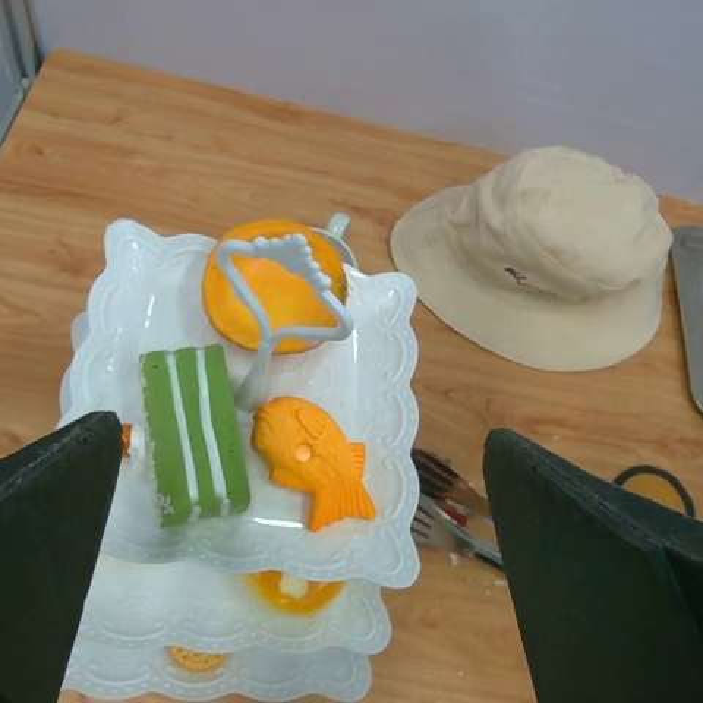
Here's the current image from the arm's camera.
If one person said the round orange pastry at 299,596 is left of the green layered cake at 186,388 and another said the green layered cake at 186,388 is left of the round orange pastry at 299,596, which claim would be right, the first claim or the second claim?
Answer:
the second claim
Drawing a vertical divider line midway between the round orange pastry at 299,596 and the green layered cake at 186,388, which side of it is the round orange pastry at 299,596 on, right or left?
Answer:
right
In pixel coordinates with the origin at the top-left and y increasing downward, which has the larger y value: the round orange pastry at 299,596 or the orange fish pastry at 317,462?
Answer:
the round orange pastry
